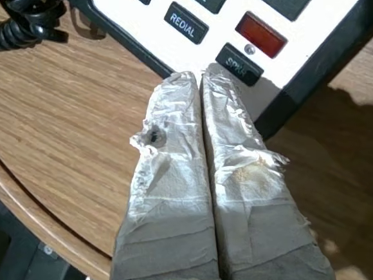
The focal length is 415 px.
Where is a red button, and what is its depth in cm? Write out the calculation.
Position in the image: (261, 34)
Edge pixels: (241, 19), (281, 51)
Size in pixels = √((281 - 241)² + (51 - 19)²) = 51 px
Actual size ≈ 1.4 cm
Depth = focal length · actual size / size in pixels = 415 · 1.4 / 51 = 11.4 cm
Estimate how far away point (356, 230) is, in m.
0.151
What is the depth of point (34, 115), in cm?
21.9
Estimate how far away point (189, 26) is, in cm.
12.3
